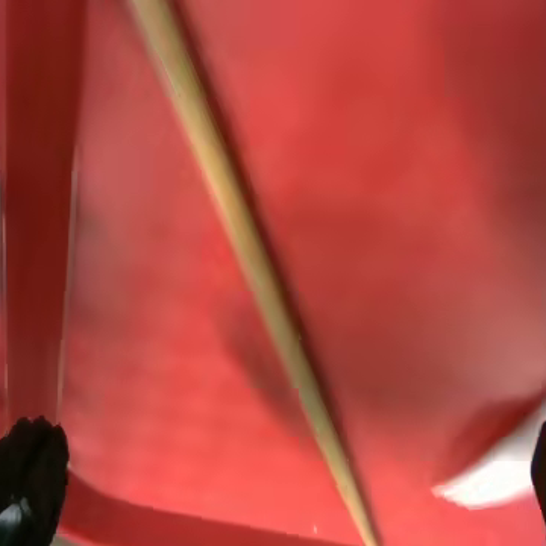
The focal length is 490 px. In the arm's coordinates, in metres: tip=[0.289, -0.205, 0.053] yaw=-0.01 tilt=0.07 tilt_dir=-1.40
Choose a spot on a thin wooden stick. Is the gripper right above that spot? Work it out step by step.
Thin wooden stick: pixel (254, 273)
Where the gripper would land: (295, 289)
Offset right in the picture: about -0.012 m
Offset up in the picture: about 0.006 m
Picture right, in the arm's axes = (cos(yaw), sin(yaw)) = (cos(-0.01), sin(-0.01)) = (1.000, -0.010)
Picture up, in the arm's axes = (-sin(yaw), cos(yaw)) = (0.010, 1.000)
Move = offset right * picture right + offset up * picture up = -0.012 * (1.000, -0.010) + 0.006 * (0.010, 1.000) = (-0.012, 0.006) m
New position = tip + move = (0.289, -0.205) + (-0.012, 0.006) = (0.277, -0.199) m
Length of the move = sqrt((-0.012)^2 + 0.006^2) = 0.013 m
Lined up (within 0.02 m)? 0.013 < 0.02, so yes
